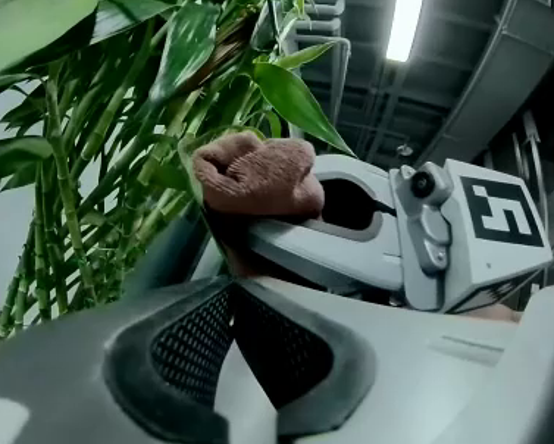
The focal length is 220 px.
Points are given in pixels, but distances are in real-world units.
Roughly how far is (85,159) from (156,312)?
0.25m

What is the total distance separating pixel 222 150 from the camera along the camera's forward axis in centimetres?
9.0

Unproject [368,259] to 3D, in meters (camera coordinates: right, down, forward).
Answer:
(0.053, 0.023, 0.132)

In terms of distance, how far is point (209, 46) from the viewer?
0.15 m

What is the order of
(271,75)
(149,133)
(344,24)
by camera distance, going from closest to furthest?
(149,133)
(271,75)
(344,24)

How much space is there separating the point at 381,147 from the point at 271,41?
10.653 feet

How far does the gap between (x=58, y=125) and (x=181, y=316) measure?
21.5cm

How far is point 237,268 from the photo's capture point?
0.15m

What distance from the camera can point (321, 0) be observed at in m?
1.31

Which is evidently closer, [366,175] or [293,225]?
[293,225]

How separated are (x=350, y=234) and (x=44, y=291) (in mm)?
380

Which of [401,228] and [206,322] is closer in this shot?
[206,322]

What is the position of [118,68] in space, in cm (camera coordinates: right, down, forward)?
(-21.4, -20.4, 20.5)

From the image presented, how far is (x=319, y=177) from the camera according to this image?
157 mm

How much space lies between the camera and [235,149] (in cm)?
9.3

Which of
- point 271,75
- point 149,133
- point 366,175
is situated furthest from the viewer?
point 271,75

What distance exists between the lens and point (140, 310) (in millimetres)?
68

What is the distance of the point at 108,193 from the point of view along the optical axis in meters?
0.22

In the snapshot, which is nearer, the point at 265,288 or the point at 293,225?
the point at 265,288

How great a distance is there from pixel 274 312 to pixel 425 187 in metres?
0.12

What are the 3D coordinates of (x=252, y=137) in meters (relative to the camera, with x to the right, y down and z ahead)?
(-0.011, -0.039, 0.096)

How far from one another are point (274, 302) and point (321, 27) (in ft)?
6.42

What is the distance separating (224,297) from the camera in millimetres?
103
